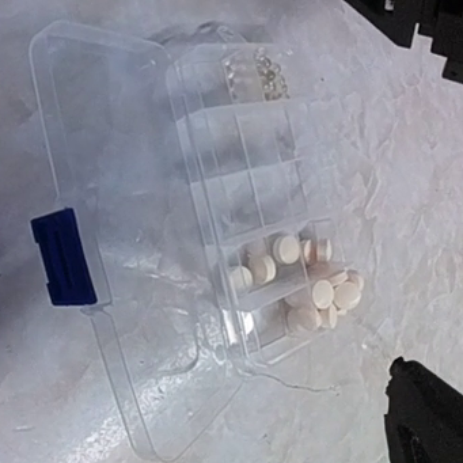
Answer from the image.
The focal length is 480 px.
How far are the blue latch at [56, 231] and the pill at [284, 249] from each other (inches)? Leave out the unit. 4.6
Longest side of the blue latch at [56, 231] — how long (inches)? Leave out the unit. 1.0
Work out how far the pill at [284, 249] is from the camera's viewpoint. (Unit: inches) Leave out the unit. 8.1
